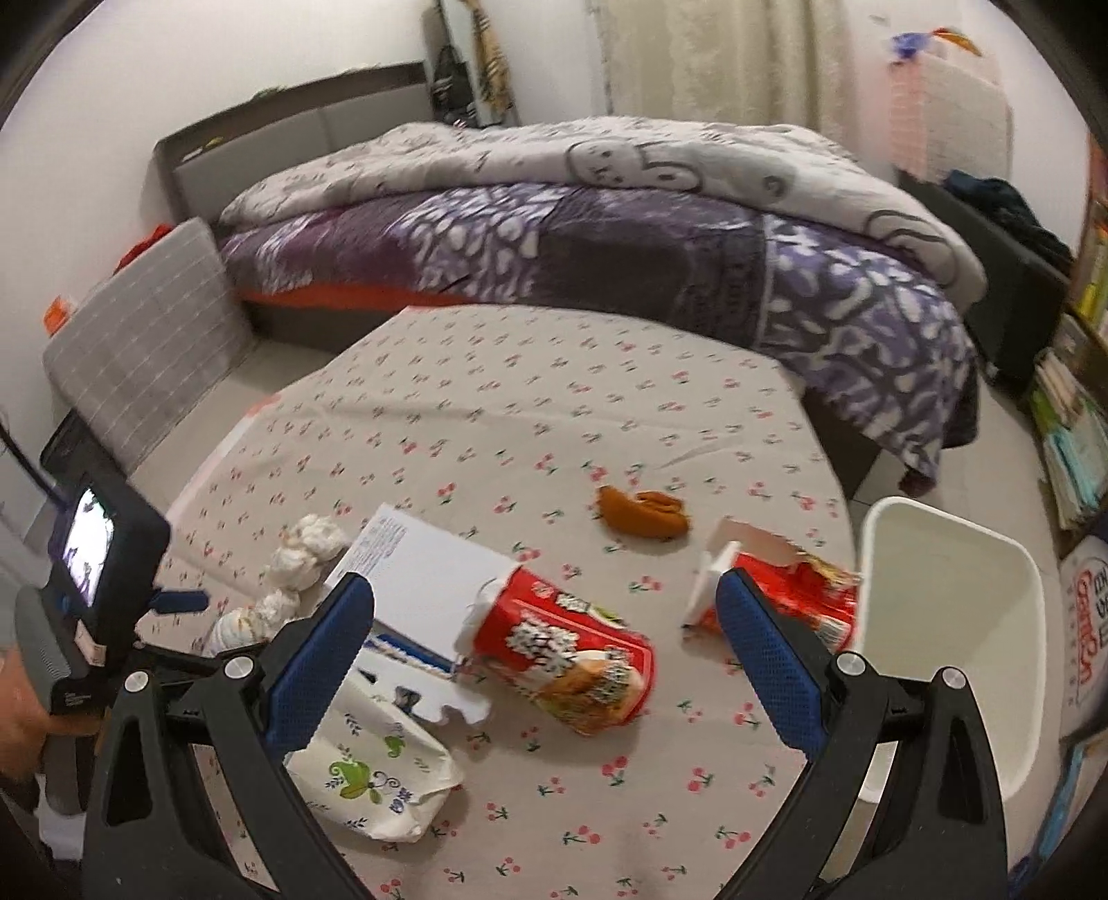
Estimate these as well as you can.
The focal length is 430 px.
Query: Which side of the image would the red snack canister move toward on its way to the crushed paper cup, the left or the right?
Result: left
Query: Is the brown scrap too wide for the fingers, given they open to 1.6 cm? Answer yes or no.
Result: yes
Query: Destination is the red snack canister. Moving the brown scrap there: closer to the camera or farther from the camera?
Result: closer
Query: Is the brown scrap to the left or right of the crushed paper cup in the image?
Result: right
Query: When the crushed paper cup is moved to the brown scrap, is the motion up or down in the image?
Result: up
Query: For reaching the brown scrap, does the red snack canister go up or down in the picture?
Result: up
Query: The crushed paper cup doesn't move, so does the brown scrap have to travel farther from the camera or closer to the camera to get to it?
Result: closer
